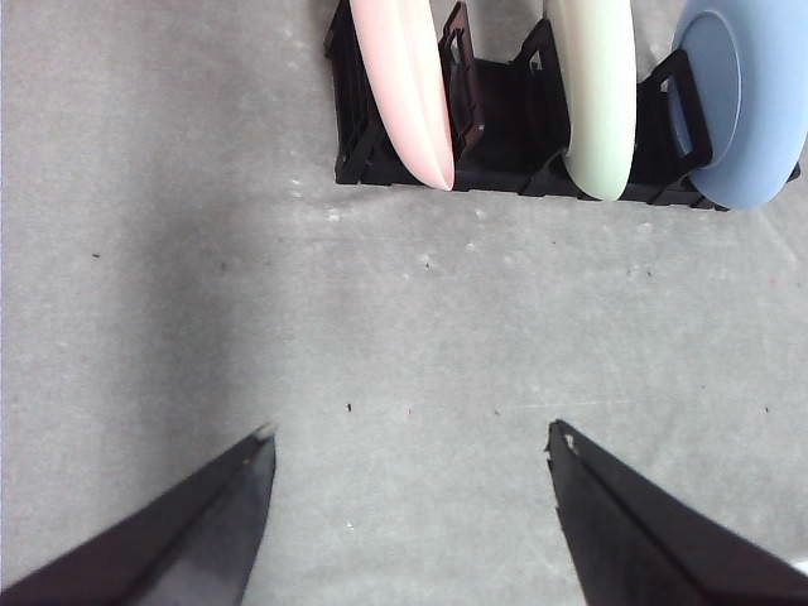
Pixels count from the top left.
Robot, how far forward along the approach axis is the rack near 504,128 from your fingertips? 39.5 centimeters
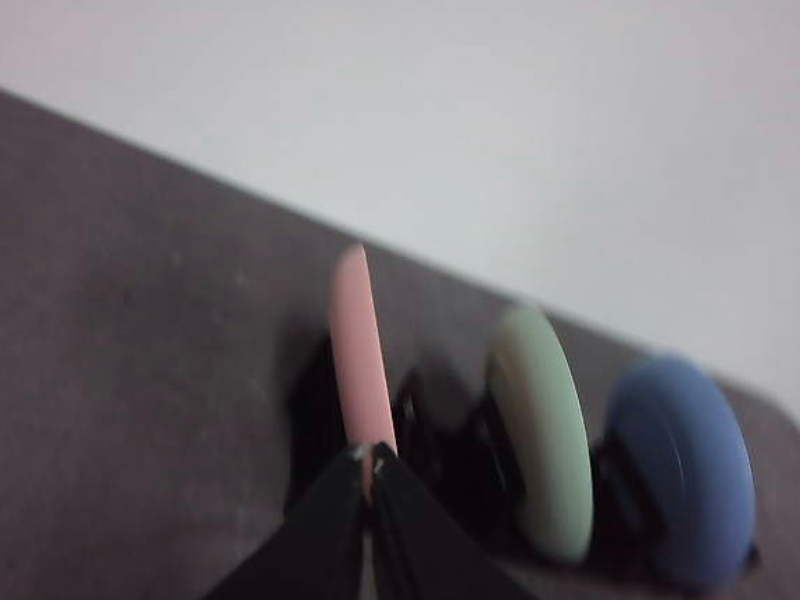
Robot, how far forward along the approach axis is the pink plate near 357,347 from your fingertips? 22.5 centimeters
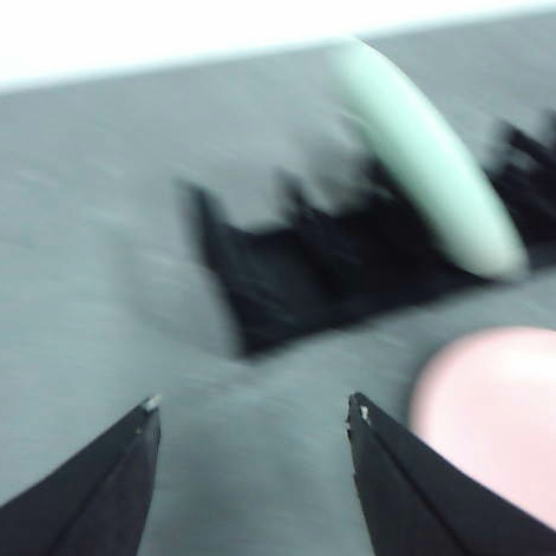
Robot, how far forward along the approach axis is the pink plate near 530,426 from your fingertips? 19.6 centimeters
